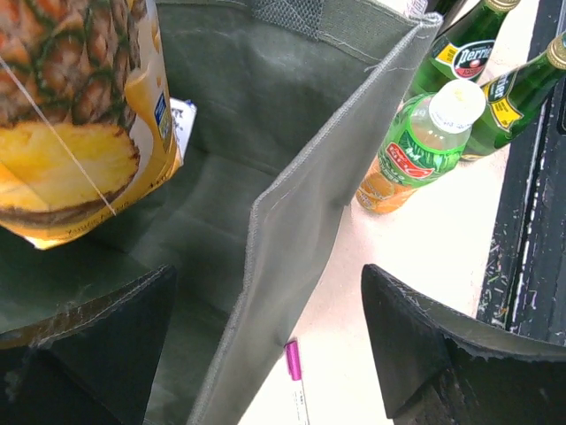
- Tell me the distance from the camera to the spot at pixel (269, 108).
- 28.7 cm.
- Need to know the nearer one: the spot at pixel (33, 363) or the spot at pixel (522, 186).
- The spot at pixel (33, 363).
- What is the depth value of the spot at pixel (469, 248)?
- 41.7 cm.
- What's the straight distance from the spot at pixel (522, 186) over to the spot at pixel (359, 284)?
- 24.7 cm.
